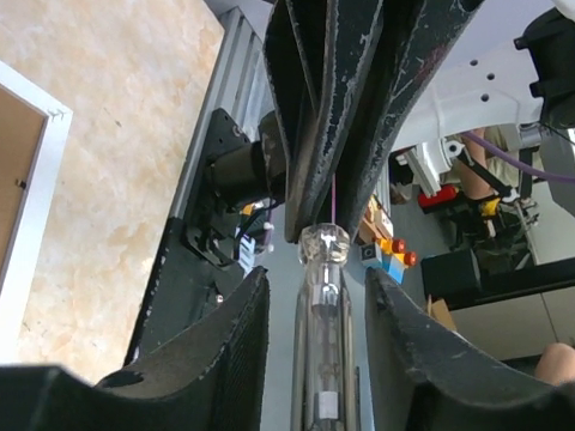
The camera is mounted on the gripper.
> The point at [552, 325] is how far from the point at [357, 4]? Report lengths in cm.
487.8 centimeters
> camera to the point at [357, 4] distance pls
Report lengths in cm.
12.8 centimeters
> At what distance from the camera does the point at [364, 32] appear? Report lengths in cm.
13.1 centimeters
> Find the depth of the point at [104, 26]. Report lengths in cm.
49.5 centimeters
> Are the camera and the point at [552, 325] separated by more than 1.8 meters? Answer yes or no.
yes
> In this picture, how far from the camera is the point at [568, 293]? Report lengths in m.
4.171 meters
